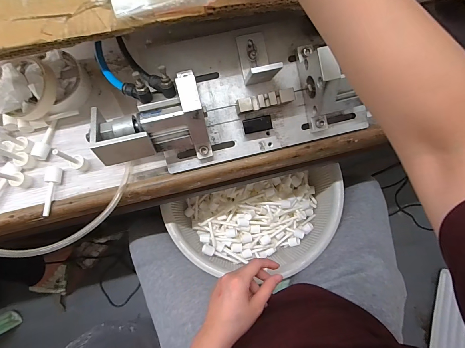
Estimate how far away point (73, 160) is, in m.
0.34
